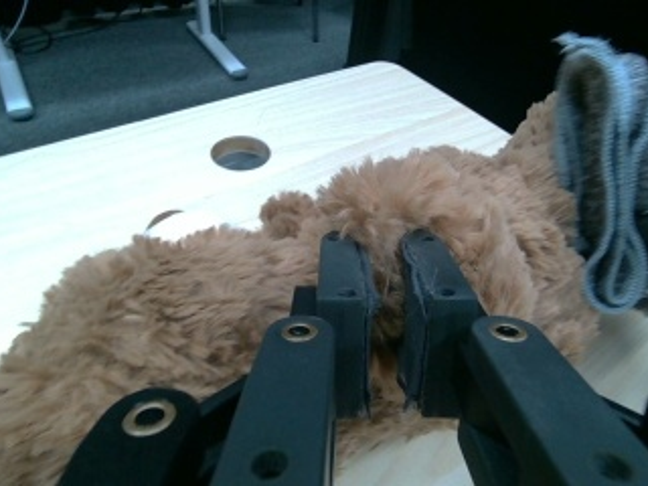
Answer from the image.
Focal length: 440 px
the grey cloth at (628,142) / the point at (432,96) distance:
0.3 m
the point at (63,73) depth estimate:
1.7 m
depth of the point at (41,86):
1.6 m
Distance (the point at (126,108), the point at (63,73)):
0.4 m
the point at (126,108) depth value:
1.6 m
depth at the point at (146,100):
1.6 m
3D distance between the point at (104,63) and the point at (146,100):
0.3 m
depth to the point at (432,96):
0.5 m
